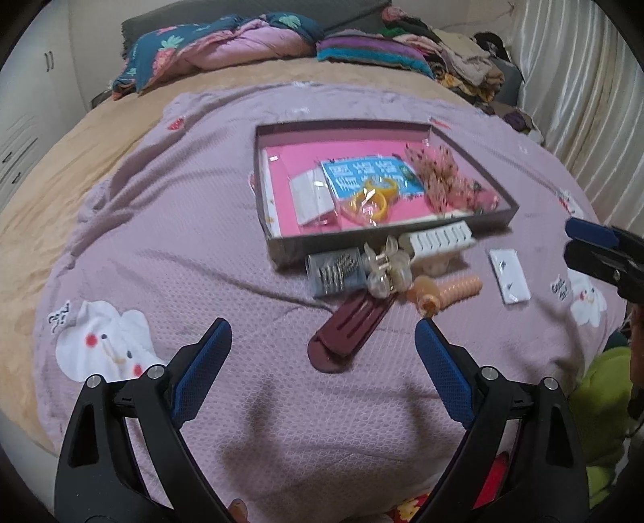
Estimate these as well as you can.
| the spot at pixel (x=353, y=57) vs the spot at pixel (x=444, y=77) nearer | the spot at pixel (x=353, y=57) |
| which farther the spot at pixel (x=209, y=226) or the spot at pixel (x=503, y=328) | the spot at pixel (x=209, y=226) |
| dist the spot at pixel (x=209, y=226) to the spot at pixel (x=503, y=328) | 307 mm |
